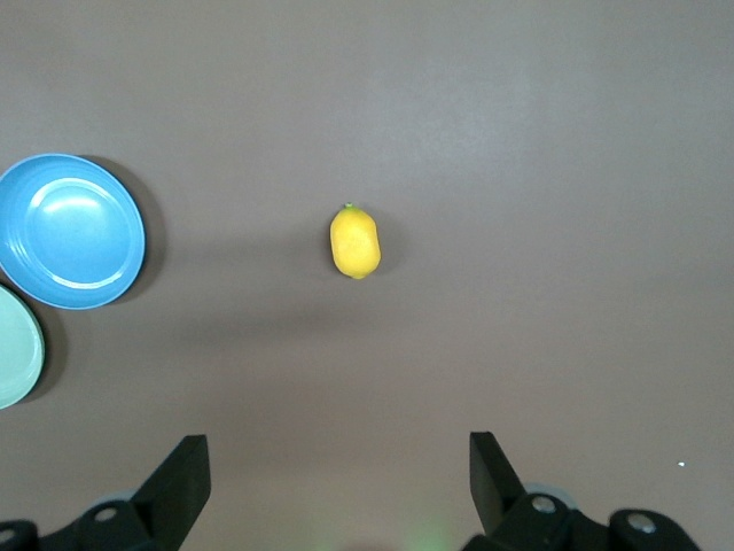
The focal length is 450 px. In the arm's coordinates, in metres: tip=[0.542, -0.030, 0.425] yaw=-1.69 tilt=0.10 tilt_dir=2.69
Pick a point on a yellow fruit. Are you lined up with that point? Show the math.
Yellow fruit: pixel (356, 246)
Spot straight below the gripper: (367, 261)
Offset right in the image ~ -0.013 m
Offset up in the image ~ 0.020 m
Image right, in the arm's axes = (cos(yaw), sin(yaw)) = (cos(-1.69), sin(-1.69)) = (-0.119, -0.993)
Image up, in the arm's axes = (-sin(yaw), cos(yaw)) = (0.993, -0.119)
Move = offset right * image right + offset up * image up = -0.013 * (-0.119, -0.993) + 0.020 * (0.993, -0.119) = (0.021, 0.011) m
Goal = tip + move = (0.542, -0.030) + (0.021, 0.011) = (0.563, -0.019) m
Distance to move = sqrt(0.021**2 + 0.011**2) = 0.024 m
Lined up (within 0.02 m)? 0.024 >= 0.02, so no
